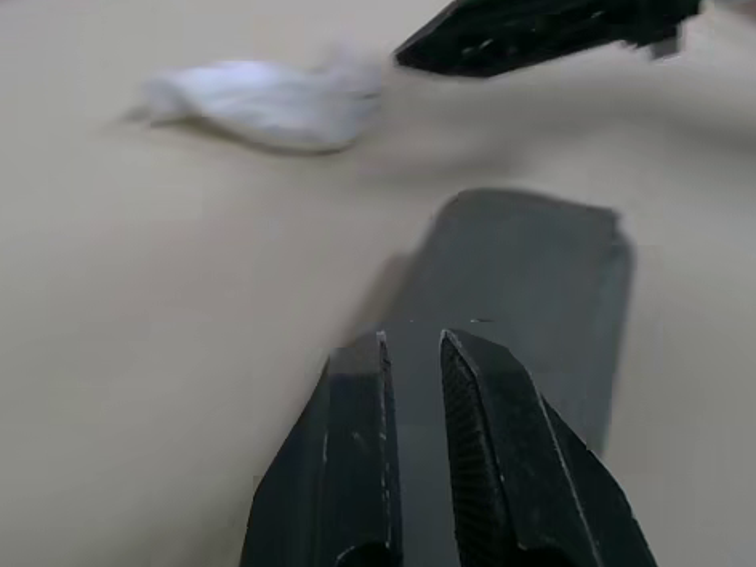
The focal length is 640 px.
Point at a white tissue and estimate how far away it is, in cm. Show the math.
Position in the image: (279, 108)
Edge pixels: (149, 117), (379, 97)
Apparent size = sqrt((379 - 149)^2 + (117 - 97)^2) = 231 px
True size ≈ 10.0 cm
Distance from the camera = focal length * true size / apparent size = 640 * 10.0 / 231 = 27.7 cm
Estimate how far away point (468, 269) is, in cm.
17.2
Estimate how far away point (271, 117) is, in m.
0.259
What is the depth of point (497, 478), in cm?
6.5
